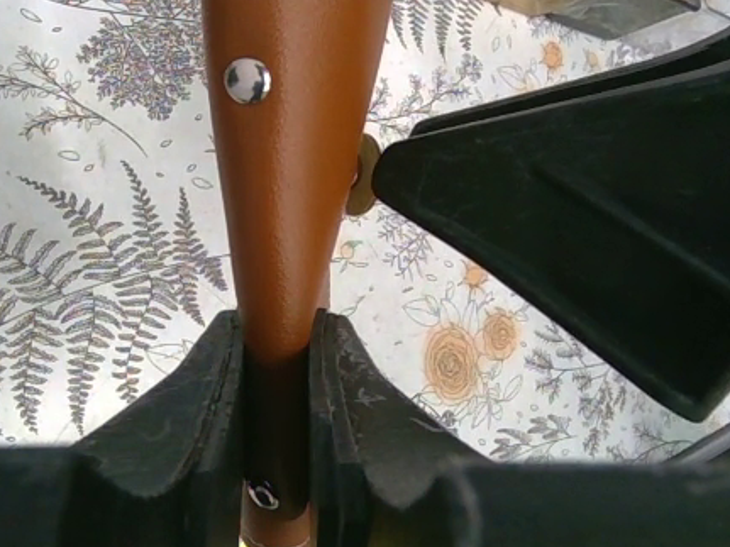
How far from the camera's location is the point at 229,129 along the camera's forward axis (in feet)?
0.347

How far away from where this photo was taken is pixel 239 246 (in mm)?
114

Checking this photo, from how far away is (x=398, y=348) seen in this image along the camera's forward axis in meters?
0.380

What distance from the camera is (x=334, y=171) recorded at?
112 millimetres

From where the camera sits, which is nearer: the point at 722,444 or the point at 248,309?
the point at 248,309

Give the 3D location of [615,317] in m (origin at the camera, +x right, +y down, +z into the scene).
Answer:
(0.049, 0.008, 0.149)

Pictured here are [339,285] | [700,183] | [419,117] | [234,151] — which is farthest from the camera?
[419,117]

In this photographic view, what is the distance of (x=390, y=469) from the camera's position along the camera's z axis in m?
0.072

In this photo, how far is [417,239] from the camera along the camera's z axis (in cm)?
39.7

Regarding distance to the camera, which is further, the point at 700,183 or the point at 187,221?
the point at 187,221

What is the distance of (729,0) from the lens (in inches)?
26.33

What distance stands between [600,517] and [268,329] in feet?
0.287

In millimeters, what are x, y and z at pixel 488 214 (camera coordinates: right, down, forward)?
(25, -12, 153)

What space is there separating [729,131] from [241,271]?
9.0 centimetres

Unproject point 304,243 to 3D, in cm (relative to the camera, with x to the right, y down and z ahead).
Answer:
(-1.0, -0.5, 11.3)

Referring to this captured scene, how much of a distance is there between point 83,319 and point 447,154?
0.609 feet

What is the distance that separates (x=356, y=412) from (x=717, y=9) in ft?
2.243

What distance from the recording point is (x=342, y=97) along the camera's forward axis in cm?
10.8

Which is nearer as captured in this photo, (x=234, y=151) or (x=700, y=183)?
(x=234, y=151)

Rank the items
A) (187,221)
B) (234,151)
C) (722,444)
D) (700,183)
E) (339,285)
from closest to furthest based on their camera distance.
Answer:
(234,151)
(700,183)
(187,221)
(339,285)
(722,444)

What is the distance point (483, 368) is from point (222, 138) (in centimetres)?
33.0

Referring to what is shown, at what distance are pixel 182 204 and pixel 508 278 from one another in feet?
0.638

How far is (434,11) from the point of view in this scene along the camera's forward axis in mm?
428
